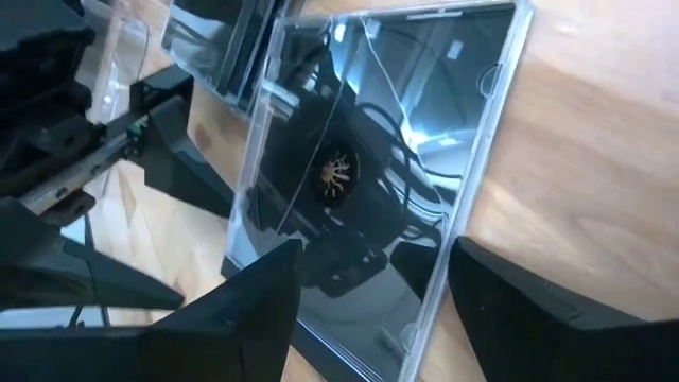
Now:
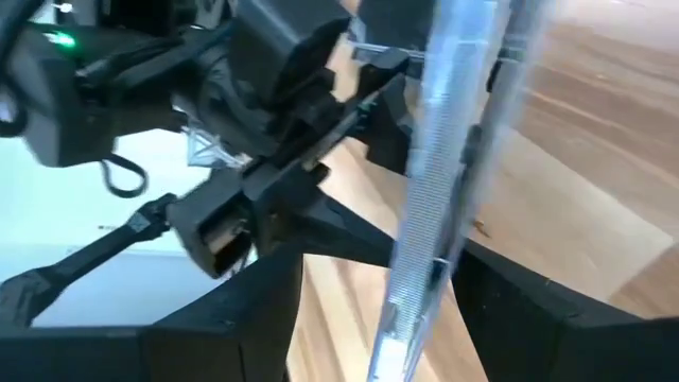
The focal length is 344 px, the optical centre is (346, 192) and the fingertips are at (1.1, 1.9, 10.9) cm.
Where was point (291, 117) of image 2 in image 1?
[13, 140]
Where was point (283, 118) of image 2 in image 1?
[4, 141]
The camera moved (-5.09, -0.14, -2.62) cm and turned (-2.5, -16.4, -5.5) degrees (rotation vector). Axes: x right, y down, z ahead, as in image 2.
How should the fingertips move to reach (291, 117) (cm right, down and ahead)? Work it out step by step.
Same point in image 1: (13, 140)
Lens distortion: small
Without the rotation = (13, 140) rotated by (2.5, 16.4, 5.5) degrees = (169, 114)
Disparity in x = 169 − 291 = -122 px
Pixels from centre = 169 − 346 = -177 px
Depth = (focal length × move right − pixels from centre × move ahead) ÷ disparity = (344 × (-5.09) − (-177) × (-2.62)) ÷ (-122) = (-1750.96 − 463.74) ÷ (-122) = -2214.7 ÷ (-122) = 18.2 cm
Right of the camera = (x − centre x) × depth ÷ focal length = (291 − 346) × 18.2 ÷ 344 = -2.9 cm
Down from the camera = (y − centre y) × depth ÷ focal length = (117 − 192) × 18.2 ÷ 344 = -4.0 cm
Offset = (right, down, depth) − fingertips = (-2.9, -4.0, 18.2) − (1.1, 1.9, 10.9) = (-4.0, -5.9, 7.3) cm
Between the fingers? no
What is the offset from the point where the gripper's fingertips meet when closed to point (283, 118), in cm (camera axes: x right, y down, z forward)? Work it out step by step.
Same point in image 1: (4, 141)
Lens distortion: small
Without the rotation = (4, 141) rotated by (2.5, 16.4, 5.5) degrees = (163, 114)
Disparity in x = 163 − 283 = -120 px
Pixels from centre = 163 − 346 = -183 px
Depth = (focal length × move right − pixels from centre × move ahead) ÷ disparity = (344 × (-5.09) − (-183) × (-2.62)) ÷ (-120) = (-1750.96 − 479.46) ÷ (-120) = -2230.42 ÷ (-120) = 18.6 cm
Right of the camera = (x − centre x) × depth ÷ focal length = (283 − 346) × 18.6 ÷ 344 = -3.4 cm
Down from the camera = (y − centre y) × depth ÷ focal length = (118 − 192) × 18.6 ÷ 344 = -4.0 cm
Offset = (right, down, depth) − fingertips = (-3.4, -4.0, 18.6) − (1.1, 1.9, 10.9) = (-4.5, -5.9, 7.7) cm
Between the fingers? no
